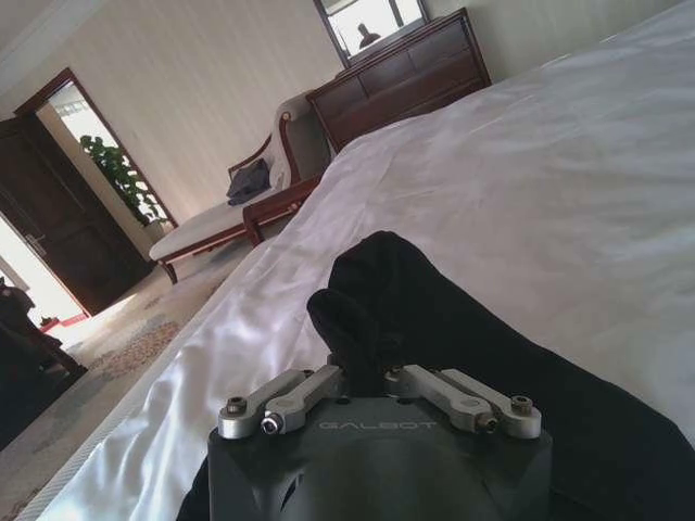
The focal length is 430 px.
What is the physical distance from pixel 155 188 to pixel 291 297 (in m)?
4.123

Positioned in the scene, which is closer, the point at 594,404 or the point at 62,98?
the point at 594,404

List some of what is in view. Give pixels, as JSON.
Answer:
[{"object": "black fabric", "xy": [433, 314]}]

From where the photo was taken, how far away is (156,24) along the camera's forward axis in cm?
344.7

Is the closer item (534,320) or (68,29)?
(534,320)

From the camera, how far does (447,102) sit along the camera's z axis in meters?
2.782

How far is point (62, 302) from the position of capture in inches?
164.96

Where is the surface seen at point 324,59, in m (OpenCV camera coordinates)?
(-0.145, -1.589, 3.283)

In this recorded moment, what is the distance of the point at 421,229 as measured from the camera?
2.036ft

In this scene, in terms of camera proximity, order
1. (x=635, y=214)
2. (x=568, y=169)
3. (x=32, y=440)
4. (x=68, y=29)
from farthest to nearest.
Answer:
(x=68, y=29)
(x=32, y=440)
(x=568, y=169)
(x=635, y=214)

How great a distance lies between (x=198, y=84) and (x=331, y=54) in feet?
3.966

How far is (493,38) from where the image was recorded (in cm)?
294.3

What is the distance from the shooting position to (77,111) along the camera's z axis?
13.517 ft

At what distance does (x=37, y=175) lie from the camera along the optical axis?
4155mm

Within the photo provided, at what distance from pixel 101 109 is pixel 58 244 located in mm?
1390

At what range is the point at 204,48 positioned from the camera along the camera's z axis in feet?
11.328

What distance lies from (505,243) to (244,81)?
3.523 m

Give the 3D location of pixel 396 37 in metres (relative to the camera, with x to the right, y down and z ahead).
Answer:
(0.388, -1.632, 3.044)
